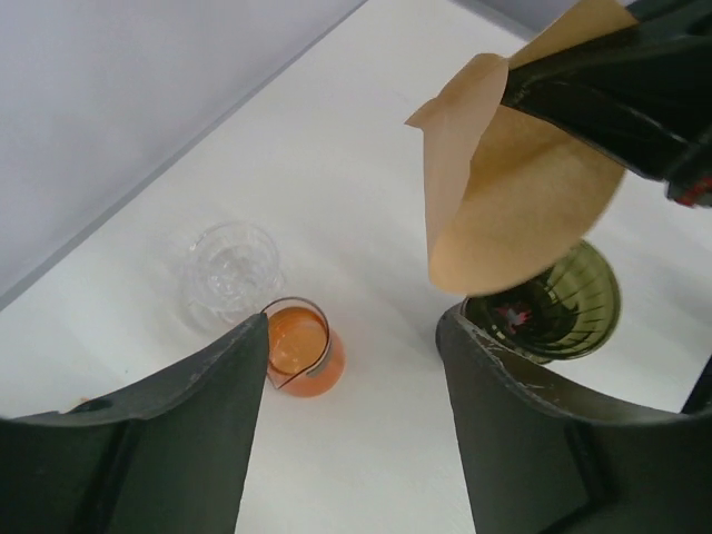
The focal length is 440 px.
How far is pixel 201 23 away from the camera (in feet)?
1.74

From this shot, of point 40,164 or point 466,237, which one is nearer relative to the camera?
point 466,237

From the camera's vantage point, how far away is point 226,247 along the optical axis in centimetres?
56.8

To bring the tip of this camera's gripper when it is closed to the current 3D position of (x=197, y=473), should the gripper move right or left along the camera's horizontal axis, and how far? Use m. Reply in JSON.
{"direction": "left", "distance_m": 0.030}

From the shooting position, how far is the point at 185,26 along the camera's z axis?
0.52 metres

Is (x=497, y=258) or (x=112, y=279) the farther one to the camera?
(x=112, y=279)

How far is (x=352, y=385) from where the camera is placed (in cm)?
50.3

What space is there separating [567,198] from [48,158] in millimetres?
545

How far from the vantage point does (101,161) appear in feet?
1.79

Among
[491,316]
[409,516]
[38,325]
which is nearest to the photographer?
[491,316]

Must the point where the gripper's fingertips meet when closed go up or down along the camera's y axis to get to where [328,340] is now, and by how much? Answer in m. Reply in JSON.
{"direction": "down", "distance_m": 0.048}

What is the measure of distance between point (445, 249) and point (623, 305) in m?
0.46

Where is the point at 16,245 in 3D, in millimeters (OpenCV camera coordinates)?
(-421, -31, 527)

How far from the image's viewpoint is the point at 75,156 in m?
0.51

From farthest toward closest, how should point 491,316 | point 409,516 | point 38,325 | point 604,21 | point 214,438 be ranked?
point 38,325 > point 409,516 > point 491,316 > point 604,21 > point 214,438

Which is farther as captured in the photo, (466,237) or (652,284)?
(652,284)

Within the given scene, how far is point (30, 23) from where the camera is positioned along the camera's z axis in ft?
1.30

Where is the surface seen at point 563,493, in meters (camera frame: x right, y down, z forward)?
(0.031, 0.034, 0.065)

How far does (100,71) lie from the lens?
0.47 meters

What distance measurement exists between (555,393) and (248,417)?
0.08 meters

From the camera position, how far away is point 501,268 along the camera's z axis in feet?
0.60

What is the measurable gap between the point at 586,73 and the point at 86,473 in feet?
0.65

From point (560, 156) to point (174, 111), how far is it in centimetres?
54.3

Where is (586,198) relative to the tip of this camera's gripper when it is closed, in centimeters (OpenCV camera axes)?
(9.9, -4.9, 3.6)

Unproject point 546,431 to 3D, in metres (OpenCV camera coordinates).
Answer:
(0.030, 0.025, 0.068)

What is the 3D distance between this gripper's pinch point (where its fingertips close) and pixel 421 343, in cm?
38.4

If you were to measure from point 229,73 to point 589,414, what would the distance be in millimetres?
665
